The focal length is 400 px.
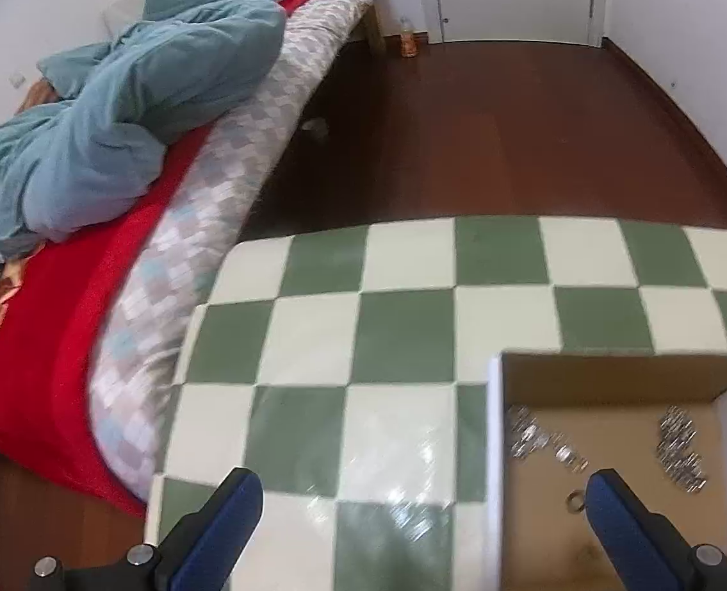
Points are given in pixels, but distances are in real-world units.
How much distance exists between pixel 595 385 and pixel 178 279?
0.403 meters

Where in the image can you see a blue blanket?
[99, 133]

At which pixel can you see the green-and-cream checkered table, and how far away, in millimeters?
[355,434], 249 millimeters

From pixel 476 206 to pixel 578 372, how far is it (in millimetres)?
856

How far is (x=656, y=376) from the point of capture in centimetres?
17.5

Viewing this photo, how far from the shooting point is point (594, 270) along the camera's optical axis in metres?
0.276

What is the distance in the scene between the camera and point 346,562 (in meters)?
0.200

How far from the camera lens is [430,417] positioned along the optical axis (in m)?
0.243

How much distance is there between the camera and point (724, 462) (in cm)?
16.0

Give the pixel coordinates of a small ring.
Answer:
(576, 502)

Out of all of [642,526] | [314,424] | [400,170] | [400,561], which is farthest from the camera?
[400,170]

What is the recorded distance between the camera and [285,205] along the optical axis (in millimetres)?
1156

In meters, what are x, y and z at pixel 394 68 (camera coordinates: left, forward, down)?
(-0.104, 1.653, -1.093)

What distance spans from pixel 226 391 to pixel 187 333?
0.084m

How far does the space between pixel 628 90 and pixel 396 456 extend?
1.812 meters

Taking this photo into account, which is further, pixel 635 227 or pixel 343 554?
pixel 635 227

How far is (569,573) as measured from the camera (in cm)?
16.1

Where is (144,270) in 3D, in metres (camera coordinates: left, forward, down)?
(0.241, 0.384, -0.036)

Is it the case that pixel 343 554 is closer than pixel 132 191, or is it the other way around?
pixel 343 554

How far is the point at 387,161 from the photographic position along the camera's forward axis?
3.847 feet
